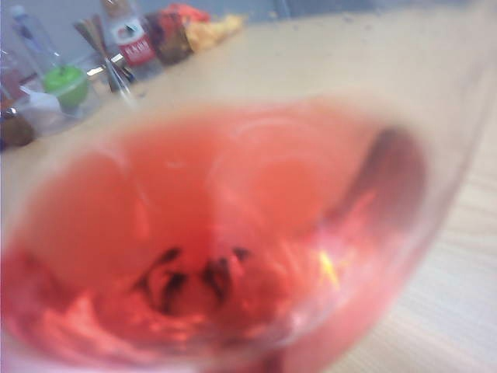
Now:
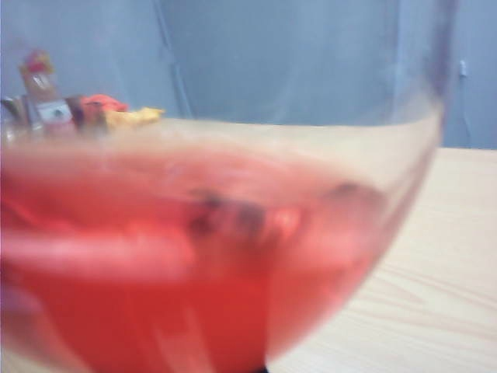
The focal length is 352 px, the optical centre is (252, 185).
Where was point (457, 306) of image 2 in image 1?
out of view
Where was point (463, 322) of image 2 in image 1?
out of view
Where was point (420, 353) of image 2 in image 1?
out of view
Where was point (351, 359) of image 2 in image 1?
[470, 319]
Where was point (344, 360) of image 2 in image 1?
[458, 321]
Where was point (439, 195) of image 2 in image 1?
out of view
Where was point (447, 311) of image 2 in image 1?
out of view
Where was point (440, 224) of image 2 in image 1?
out of view
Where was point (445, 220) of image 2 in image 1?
out of view
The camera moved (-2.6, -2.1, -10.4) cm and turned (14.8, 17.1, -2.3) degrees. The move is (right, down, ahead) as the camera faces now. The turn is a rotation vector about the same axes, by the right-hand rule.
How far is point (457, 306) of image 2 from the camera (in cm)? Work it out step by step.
Match in image 1: out of view, so can't triangulate
Depth ≈ 31.6 cm
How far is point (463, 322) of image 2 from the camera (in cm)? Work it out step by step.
Match in image 1: out of view, so can't triangulate
Depth ≈ 29.9 cm
